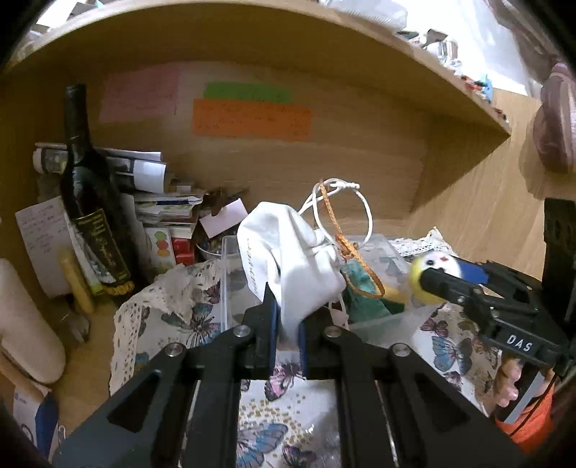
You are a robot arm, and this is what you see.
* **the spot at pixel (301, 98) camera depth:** 325 mm
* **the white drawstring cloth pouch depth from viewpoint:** 97 mm
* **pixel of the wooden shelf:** (288, 47)
